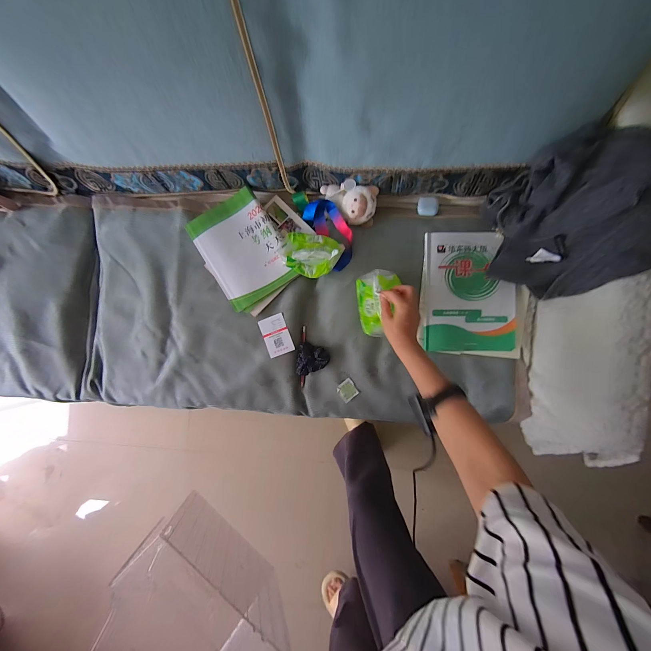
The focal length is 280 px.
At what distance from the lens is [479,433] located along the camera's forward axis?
37.4cm

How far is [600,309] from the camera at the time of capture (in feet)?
1.742

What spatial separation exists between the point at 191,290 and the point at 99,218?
34.3 centimetres

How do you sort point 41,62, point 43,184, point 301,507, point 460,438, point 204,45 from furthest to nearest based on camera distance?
point 301,507, point 43,184, point 41,62, point 204,45, point 460,438

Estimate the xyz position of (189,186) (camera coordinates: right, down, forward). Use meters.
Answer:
(-0.350, -0.357, 0.709)

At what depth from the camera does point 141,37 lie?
43.9cm

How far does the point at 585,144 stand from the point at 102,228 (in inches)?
43.88

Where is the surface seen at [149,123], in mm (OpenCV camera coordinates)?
(-354, -406, 554)

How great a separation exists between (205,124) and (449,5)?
0.440 meters

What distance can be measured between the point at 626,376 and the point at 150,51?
1.006 metres

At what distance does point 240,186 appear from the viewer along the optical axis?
2.313 feet

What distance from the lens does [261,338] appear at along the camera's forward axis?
719mm

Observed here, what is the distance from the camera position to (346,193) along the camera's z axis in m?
0.670

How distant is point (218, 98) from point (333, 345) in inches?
21.62

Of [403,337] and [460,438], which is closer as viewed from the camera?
[460,438]

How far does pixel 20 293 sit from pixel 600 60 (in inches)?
51.91

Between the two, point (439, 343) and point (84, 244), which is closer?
point (439, 343)

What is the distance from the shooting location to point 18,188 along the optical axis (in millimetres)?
753

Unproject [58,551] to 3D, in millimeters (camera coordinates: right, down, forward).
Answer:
(-1319, 1119, 1364)

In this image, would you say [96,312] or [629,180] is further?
[96,312]

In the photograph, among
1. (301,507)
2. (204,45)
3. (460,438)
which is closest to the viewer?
(460,438)

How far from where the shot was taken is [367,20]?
0.399m

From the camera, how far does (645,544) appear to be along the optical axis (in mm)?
1141
